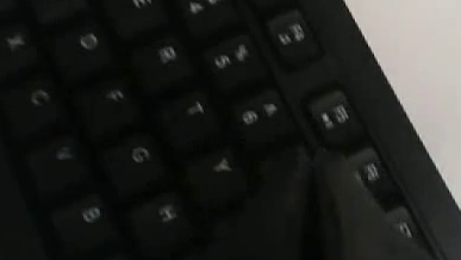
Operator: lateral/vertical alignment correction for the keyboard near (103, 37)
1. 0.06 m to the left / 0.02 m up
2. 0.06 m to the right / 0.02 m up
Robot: 1
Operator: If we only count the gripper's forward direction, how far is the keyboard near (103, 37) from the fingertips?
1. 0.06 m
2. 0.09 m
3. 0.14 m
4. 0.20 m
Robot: 1
